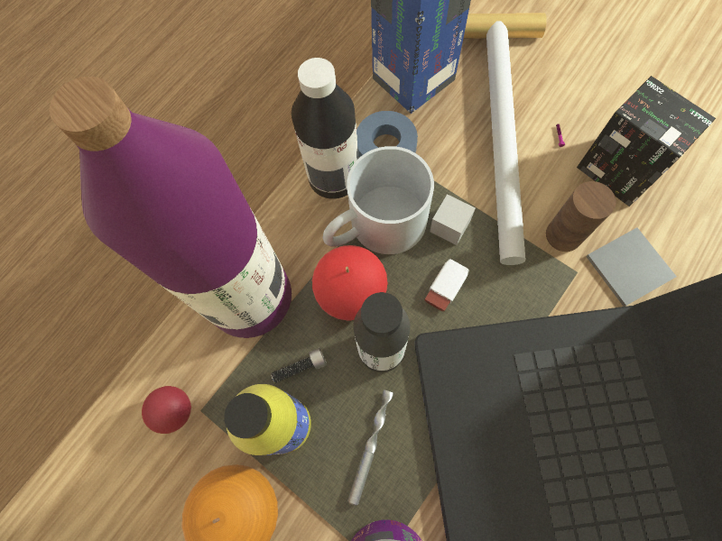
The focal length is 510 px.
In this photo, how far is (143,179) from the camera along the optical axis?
262mm

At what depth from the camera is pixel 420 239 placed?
21.13 inches

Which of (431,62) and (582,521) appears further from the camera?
(431,62)

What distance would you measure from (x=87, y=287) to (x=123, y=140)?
1.130 metres

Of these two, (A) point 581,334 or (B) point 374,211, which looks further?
(B) point 374,211

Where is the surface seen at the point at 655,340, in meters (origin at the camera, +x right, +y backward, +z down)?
(0.274, -0.474, 0.065)

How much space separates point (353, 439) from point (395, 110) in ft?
1.208

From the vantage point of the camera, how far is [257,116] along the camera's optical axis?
4.499 feet

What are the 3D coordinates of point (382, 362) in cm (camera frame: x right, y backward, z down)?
(1.8, -43.3, 7.8)

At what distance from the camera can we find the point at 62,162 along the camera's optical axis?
1.346 metres

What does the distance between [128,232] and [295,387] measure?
0.260 m

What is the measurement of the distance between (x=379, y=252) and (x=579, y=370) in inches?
8.80

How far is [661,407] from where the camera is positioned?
46.3 cm

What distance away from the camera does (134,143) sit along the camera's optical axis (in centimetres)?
25.1

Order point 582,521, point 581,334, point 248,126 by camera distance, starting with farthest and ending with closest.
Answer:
point 248,126
point 581,334
point 582,521

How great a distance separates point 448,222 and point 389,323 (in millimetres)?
184

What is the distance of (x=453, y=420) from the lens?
0.466 meters

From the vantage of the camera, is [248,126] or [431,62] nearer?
[431,62]

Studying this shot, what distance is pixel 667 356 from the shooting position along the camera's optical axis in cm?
46.3

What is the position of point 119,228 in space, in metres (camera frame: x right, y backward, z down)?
(-0.132, -0.280, -0.023)

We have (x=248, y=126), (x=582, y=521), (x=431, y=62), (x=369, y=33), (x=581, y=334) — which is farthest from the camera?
(x=369, y=33)

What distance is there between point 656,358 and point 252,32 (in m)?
1.387

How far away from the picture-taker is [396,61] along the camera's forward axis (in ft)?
1.778
